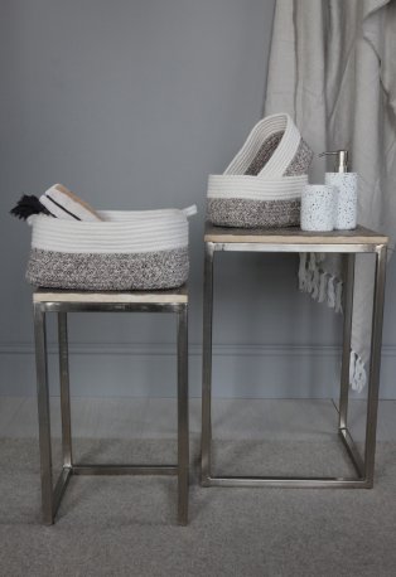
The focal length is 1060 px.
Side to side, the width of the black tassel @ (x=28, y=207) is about 0.04 m.
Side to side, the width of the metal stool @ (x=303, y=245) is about 0.37 m.
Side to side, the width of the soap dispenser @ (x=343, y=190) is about 0.07 m.
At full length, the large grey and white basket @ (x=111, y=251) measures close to 0.31 m.
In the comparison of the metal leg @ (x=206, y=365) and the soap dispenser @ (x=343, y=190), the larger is the metal leg.
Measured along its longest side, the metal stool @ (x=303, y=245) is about 0.53 m.
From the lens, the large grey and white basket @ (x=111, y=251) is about 2.06 m away.
